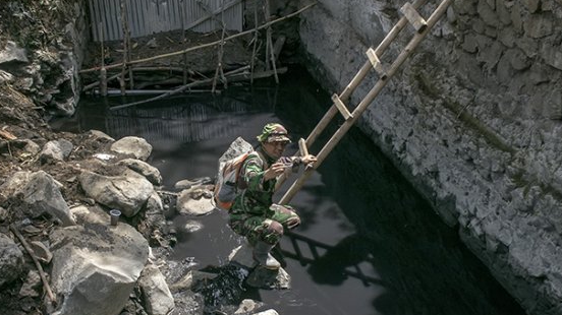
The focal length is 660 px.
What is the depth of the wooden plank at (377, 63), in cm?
712.9
